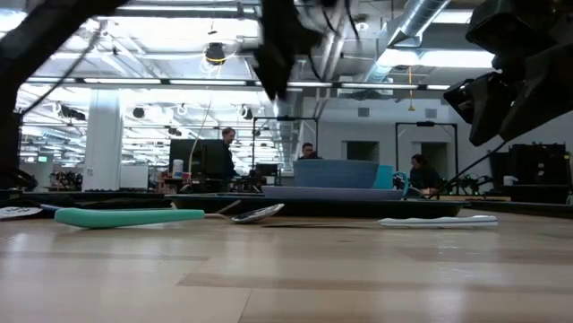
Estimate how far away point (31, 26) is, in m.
0.382
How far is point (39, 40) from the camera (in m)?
0.390
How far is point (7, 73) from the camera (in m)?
0.380
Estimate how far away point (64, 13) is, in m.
0.394
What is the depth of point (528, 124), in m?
0.251
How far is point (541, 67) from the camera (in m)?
0.248
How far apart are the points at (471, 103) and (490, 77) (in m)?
0.044
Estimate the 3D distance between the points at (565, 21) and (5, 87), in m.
0.640
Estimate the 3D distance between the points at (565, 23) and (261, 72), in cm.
36.8
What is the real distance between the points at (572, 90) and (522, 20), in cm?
7.4
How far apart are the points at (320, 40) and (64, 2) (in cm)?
35.9
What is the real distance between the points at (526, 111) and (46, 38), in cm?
56.4
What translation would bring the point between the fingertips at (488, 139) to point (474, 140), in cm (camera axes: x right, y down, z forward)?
-0.5, 0.0, 1.3
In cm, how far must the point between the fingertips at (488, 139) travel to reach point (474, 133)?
1.7
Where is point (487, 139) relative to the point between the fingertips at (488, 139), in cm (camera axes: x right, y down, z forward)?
1.0, -0.1, 1.6
